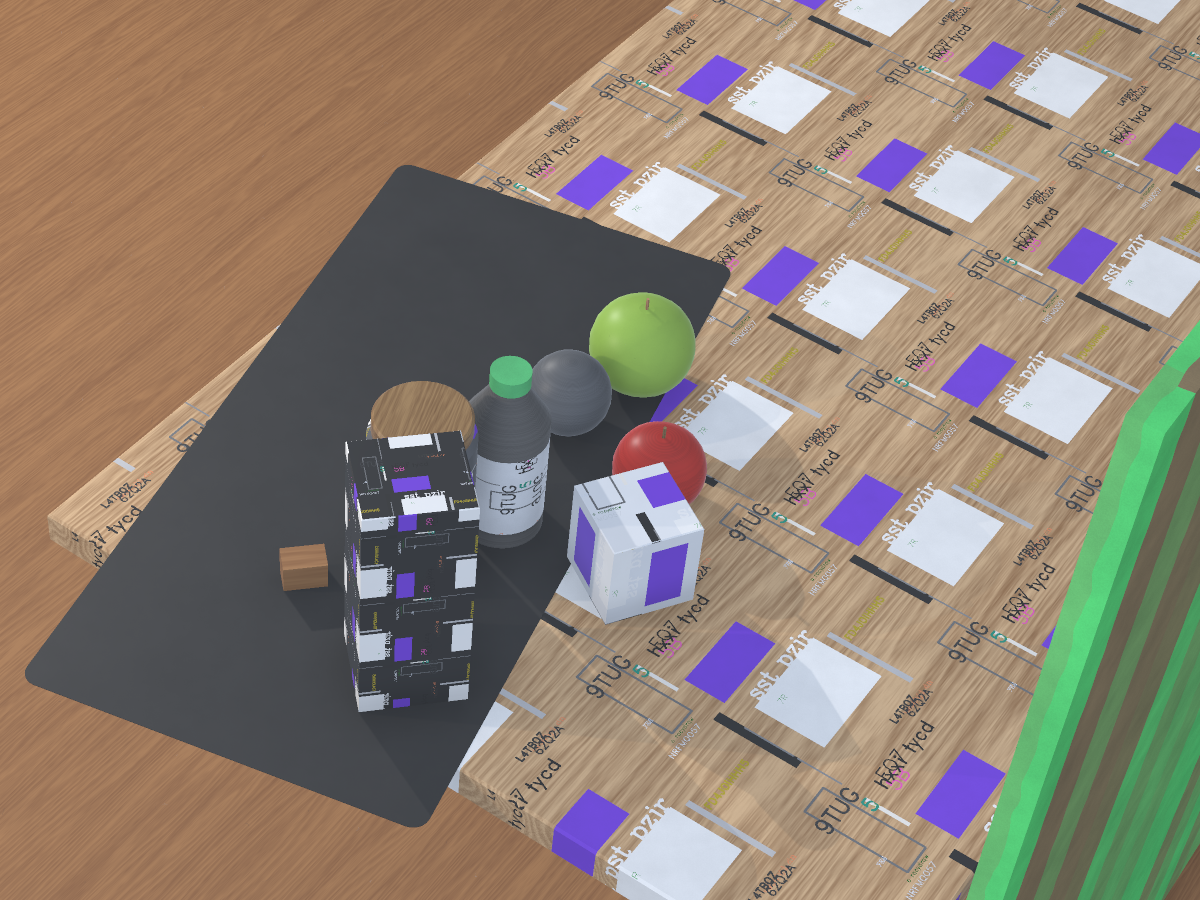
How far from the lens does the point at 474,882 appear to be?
7.629 ft

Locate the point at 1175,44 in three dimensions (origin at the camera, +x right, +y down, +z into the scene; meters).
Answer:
(0.546, -0.385, 2.330)

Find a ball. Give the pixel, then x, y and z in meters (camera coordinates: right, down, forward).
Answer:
[572, 391], at (-0.021, -0.044, 1.855)

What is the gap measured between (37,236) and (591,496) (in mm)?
1363

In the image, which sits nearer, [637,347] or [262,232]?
[637,347]

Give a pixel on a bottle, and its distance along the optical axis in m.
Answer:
(511, 454), 1.745 m

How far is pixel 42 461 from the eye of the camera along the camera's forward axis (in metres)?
2.66

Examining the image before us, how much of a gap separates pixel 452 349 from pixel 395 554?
0.40m

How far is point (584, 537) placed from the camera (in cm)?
176.7

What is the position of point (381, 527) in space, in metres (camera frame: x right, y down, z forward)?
(-0.139, 0.049, 1.567)

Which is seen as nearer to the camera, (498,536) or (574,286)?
(498,536)

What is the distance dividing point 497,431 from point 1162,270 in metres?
0.68

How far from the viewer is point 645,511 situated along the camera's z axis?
1.75 meters

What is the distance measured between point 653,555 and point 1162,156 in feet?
2.45

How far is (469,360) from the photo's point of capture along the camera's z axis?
195.3 centimetres

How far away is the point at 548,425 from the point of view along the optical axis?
175.6 centimetres

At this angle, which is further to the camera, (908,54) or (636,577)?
(908,54)

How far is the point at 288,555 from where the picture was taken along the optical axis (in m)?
1.76

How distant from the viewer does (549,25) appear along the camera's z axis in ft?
10.77
